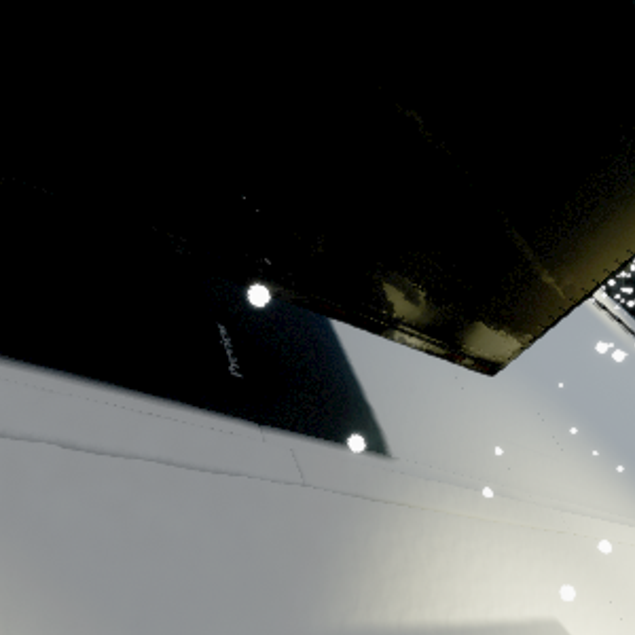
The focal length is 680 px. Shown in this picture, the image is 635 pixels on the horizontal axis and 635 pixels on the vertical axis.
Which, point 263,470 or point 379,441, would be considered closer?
point 263,470

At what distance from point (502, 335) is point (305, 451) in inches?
78.3

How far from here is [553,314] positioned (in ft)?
19.1

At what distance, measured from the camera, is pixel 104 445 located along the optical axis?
3.86 metres

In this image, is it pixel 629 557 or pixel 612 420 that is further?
pixel 612 420

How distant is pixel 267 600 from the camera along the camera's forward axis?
3.98 meters

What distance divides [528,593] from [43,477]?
494cm

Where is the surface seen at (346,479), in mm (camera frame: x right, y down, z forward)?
(244, 1308, 5415)

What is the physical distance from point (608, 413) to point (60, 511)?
54.9 ft

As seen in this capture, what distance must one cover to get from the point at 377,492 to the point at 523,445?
5535 millimetres

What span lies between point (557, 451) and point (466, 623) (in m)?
6.94

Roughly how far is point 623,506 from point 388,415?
23.6 feet

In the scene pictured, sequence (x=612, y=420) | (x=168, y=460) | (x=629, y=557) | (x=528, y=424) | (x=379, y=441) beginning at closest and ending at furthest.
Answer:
(x=168, y=460) < (x=379, y=441) < (x=629, y=557) < (x=528, y=424) < (x=612, y=420)

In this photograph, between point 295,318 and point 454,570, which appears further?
point 295,318

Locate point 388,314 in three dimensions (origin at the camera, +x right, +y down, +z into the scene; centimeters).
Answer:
(54, -2, 505)

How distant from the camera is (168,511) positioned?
392 centimetres

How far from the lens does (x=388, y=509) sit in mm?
5666

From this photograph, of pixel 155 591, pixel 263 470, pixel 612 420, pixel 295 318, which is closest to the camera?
pixel 155 591

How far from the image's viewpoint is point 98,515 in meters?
3.55

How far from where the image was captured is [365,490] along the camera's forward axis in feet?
18.1

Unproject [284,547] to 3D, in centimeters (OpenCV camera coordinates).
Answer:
(-20, 150, 440)

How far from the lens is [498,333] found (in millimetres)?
5764

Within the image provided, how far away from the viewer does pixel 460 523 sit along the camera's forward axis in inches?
253
